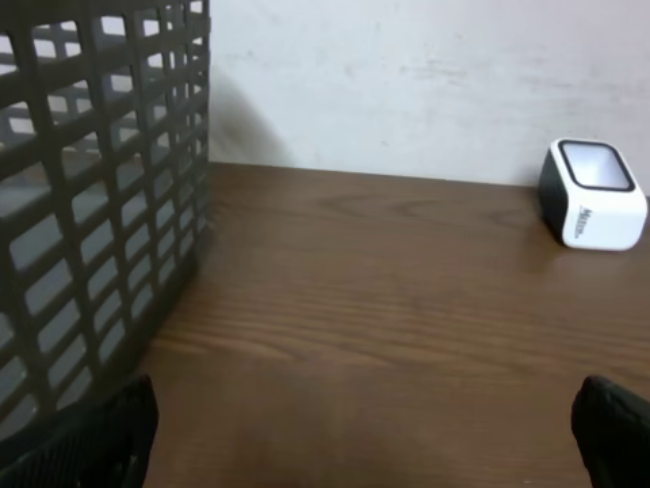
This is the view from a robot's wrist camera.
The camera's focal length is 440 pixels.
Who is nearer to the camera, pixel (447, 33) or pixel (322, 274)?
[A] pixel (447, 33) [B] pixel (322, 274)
[B]
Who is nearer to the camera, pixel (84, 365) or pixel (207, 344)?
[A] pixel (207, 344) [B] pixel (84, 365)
[B]
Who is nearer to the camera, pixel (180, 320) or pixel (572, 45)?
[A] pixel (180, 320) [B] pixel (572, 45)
[A]
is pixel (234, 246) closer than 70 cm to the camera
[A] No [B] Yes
[B]
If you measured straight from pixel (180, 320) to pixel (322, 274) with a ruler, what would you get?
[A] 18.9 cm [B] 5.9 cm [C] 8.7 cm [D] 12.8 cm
[D]
